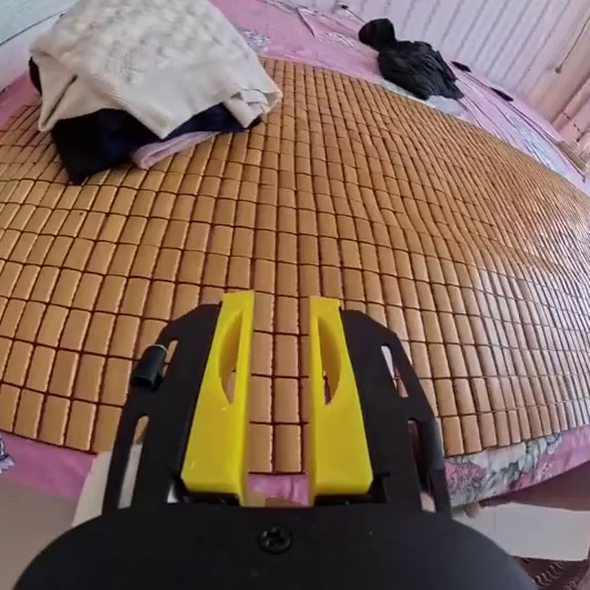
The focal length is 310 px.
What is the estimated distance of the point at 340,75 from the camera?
2.298ft

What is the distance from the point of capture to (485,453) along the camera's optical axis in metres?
0.279

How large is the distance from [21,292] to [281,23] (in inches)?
48.87

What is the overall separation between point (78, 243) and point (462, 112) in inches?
43.56

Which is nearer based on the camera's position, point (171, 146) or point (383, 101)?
point (171, 146)

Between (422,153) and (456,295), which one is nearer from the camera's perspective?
(456,295)

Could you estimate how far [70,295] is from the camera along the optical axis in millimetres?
250

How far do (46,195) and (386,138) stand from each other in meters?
0.578

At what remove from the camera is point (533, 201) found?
66.1cm

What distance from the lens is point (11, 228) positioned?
0.261 meters

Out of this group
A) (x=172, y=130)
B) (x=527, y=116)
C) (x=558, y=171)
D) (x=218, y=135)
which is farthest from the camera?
(x=527, y=116)

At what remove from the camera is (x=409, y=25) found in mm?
1273

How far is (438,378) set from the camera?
1.027 ft

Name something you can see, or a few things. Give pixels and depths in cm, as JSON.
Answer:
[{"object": "beige jacket", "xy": [145, 49], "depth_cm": 28.1}]

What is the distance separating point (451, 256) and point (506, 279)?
0.120 metres

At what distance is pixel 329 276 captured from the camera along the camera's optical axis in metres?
0.340

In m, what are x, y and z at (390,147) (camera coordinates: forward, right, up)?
(0.541, 0.182, 0.280)

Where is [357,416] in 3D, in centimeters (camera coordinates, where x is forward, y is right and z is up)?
(7.5, 1.6, -3.1)
